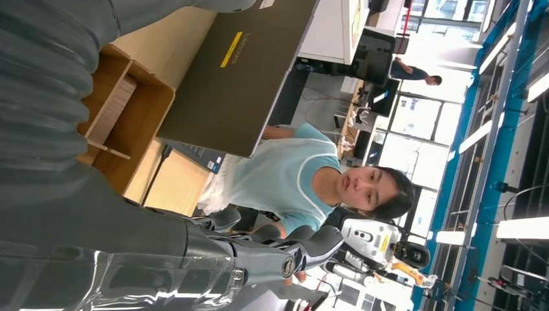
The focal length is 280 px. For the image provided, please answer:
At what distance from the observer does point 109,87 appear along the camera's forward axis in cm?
28.7

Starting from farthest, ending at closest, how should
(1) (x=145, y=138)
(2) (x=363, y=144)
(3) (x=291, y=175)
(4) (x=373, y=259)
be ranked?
(2) (x=363, y=144) > (4) (x=373, y=259) > (3) (x=291, y=175) > (1) (x=145, y=138)

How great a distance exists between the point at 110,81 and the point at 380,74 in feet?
8.28

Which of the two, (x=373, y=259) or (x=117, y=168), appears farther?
(x=373, y=259)

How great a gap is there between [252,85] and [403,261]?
1892 mm

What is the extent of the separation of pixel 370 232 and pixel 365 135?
117.7 cm

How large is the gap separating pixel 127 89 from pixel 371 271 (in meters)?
2.06

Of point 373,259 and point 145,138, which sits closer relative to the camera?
point 145,138

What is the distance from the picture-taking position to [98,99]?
0.29 m

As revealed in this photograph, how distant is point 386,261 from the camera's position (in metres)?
1.89

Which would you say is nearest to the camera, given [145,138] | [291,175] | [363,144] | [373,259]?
[145,138]

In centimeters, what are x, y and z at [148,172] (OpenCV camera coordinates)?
(-22.8, 2.4, 50.8)

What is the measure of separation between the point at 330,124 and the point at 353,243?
1.30 m

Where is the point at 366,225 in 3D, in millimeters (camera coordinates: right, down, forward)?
(635, 451, 1905)

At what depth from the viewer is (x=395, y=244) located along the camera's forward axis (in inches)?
75.01

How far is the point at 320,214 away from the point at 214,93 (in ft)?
2.17

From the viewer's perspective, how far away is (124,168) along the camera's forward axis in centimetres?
31.6

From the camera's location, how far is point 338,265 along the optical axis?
201.5 cm

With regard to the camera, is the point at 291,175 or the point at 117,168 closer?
the point at 117,168

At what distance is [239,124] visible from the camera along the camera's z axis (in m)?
0.39

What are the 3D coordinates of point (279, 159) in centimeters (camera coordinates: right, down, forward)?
(2.1, 0.1, 100.2)

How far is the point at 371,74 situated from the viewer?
2.49 metres

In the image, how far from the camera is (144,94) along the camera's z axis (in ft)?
1.11
